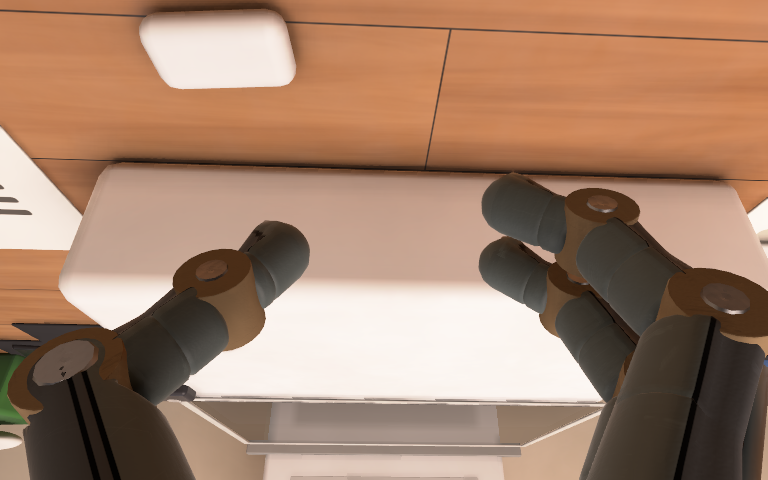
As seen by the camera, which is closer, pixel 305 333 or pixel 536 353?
pixel 305 333

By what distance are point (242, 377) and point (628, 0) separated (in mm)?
494

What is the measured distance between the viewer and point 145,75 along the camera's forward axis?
1.076 ft

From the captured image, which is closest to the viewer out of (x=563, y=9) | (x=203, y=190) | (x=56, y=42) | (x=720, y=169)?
(x=563, y=9)

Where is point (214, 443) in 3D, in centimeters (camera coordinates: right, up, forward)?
(-43.7, -52.5, 120.9)

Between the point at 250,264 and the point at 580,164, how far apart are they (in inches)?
14.83

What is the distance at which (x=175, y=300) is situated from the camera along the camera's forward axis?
0.087 metres

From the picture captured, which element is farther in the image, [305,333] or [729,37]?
[305,333]

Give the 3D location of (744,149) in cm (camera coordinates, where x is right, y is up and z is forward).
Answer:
(30.0, 7.5, 39.1)

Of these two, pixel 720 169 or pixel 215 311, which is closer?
pixel 215 311

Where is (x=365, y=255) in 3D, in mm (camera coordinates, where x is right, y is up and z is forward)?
(-14, -12, 358)

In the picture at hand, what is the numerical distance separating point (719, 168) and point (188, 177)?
45.8 centimetres

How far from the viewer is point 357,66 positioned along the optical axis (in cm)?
32.1

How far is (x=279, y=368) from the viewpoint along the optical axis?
0.496 metres

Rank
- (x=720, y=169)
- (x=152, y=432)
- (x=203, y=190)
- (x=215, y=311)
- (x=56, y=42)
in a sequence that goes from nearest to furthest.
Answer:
(x=152, y=432) → (x=215, y=311) → (x=56, y=42) → (x=203, y=190) → (x=720, y=169)

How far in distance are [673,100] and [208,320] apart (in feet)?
1.231

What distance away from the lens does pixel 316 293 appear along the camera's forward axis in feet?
1.134

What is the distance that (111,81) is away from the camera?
333mm

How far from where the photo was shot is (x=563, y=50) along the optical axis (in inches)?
12.16

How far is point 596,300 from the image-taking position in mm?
96

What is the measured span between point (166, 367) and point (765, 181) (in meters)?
0.523

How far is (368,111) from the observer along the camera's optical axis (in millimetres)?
356

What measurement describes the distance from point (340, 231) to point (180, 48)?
0.164 m
